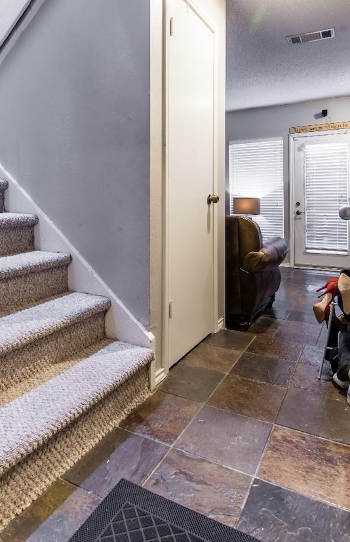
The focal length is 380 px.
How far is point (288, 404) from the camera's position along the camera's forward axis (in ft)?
6.29

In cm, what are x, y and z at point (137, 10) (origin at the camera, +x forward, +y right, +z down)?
(187, -19, -133)

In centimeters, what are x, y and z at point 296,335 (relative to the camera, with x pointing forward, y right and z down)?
(294, 94, 49)

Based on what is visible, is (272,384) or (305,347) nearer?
(272,384)

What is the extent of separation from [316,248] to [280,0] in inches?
151

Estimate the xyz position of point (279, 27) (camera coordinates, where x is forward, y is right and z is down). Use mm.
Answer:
(3531, 1006, -2347)

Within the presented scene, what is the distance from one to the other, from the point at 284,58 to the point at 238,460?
4402 mm

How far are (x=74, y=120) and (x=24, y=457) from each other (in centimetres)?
172

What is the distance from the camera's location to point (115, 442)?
5.23 ft

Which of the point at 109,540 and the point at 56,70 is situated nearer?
the point at 109,540

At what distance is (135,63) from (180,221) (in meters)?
0.89

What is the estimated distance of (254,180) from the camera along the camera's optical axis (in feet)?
21.2

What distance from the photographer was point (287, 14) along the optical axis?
327 cm

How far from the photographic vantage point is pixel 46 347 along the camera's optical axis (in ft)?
5.73

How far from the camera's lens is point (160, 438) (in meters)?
1.62

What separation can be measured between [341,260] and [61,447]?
5.47 m

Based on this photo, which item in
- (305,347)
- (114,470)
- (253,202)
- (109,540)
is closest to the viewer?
(109,540)

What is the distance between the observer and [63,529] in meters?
1.17

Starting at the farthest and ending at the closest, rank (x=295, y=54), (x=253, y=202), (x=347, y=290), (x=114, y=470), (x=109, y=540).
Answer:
1. (x=253, y=202)
2. (x=295, y=54)
3. (x=347, y=290)
4. (x=114, y=470)
5. (x=109, y=540)

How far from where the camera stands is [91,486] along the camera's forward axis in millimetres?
1351

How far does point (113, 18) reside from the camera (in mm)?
1942

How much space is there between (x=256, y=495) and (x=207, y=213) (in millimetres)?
1778
